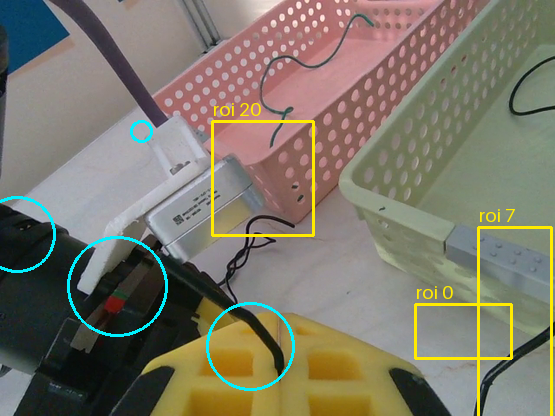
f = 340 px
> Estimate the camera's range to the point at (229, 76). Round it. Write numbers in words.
Forty centimetres.
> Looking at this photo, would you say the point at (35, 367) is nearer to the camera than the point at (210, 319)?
Yes.
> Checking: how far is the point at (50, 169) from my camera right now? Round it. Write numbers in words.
Sixty-two centimetres.
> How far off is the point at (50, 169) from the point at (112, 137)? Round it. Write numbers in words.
Eighteen centimetres.
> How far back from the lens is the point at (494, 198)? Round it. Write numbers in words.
Twenty-three centimetres.
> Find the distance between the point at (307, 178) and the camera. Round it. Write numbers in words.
Twenty-six centimetres.
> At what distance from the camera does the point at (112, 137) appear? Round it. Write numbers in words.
Fifty-five centimetres.
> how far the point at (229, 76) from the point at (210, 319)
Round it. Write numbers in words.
Thirty-one centimetres.
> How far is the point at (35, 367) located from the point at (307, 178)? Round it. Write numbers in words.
Nineteen centimetres.
